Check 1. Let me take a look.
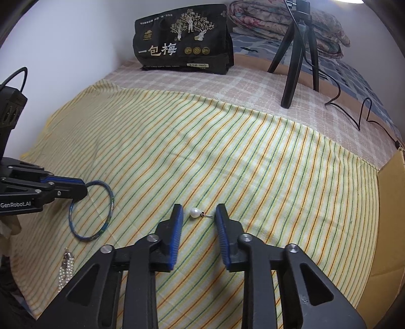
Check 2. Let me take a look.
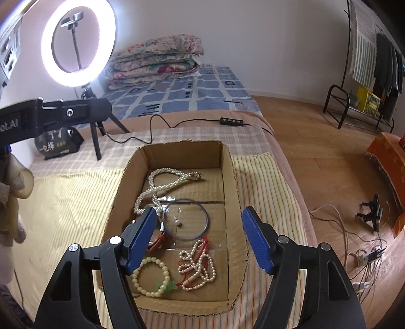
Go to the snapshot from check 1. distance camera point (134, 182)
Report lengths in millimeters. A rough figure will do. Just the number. 146
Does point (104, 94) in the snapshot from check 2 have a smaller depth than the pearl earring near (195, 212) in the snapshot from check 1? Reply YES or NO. NO
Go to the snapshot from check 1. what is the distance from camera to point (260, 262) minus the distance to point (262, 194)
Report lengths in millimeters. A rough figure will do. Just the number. -68
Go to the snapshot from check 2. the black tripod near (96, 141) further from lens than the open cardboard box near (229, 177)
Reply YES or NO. YES
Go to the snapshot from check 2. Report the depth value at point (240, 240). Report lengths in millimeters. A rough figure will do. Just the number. 166
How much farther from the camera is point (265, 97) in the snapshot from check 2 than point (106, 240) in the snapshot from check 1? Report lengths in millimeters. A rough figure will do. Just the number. 1297
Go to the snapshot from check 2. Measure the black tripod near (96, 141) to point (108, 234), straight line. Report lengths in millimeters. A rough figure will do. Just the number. 302
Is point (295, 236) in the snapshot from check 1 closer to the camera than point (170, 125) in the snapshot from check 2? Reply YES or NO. YES
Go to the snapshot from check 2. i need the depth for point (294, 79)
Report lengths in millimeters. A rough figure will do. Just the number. 1245
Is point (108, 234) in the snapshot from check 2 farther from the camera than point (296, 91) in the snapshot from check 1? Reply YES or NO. NO
